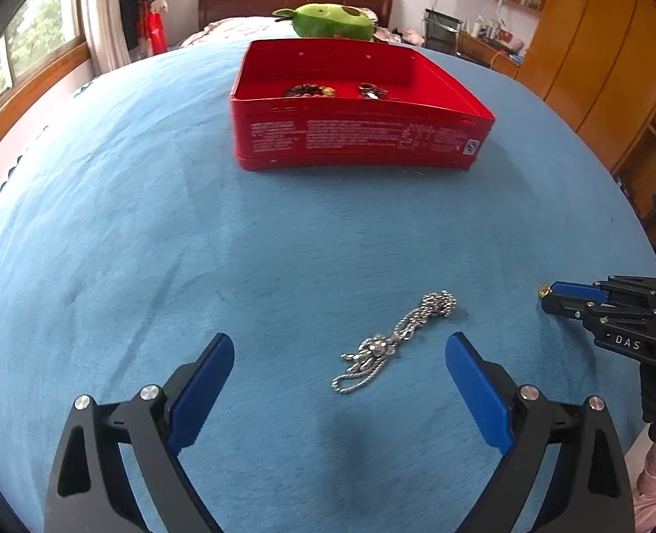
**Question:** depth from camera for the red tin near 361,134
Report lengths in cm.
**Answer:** 21.2

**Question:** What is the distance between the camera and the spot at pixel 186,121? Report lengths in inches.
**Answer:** 10.4

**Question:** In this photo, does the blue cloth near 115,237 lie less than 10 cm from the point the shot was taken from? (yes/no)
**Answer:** no

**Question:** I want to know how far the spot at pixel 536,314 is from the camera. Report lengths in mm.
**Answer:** 179

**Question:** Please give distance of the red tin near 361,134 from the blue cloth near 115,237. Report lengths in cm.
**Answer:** 22.3

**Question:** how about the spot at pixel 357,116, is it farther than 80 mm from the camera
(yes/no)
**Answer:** yes

